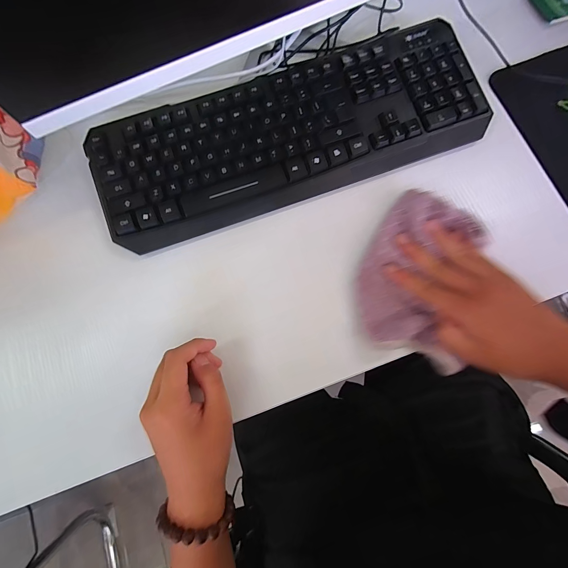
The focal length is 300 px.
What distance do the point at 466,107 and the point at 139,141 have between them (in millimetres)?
358

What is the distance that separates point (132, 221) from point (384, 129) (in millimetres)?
288

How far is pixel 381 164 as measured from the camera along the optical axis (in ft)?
1.091

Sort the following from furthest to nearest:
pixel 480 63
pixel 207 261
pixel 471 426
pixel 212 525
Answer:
pixel 471 426 > pixel 480 63 > pixel 207 261 > pixel 212 525

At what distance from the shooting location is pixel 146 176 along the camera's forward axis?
317 mm

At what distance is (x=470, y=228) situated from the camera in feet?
0.985

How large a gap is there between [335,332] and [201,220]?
0.620 feet

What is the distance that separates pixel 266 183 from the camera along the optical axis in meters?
0.322

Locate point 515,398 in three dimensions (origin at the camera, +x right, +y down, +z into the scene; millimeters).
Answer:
(364, 180, 472)

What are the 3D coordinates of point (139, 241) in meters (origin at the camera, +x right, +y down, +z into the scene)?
(-0.152, -0.045, 0.318)

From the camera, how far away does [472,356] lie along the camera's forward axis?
0.272 metres

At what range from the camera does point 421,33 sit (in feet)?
1.142

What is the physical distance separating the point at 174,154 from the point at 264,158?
0.096 meters

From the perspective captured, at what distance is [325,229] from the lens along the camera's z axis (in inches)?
13.21

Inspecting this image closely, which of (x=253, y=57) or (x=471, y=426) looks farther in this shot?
(x=471, y=426)

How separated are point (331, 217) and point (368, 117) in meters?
0.116

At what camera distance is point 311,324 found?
0.333 m

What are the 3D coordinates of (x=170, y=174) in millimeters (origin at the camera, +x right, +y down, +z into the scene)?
(-121, -116, 319)

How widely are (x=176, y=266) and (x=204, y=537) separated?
0.240 metres

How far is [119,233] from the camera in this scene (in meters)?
0.315

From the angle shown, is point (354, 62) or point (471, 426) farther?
point (471, 426)

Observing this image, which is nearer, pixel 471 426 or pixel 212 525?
pixel 212 525

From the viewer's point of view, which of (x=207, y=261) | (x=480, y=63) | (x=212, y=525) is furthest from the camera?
(x=480, y=63)
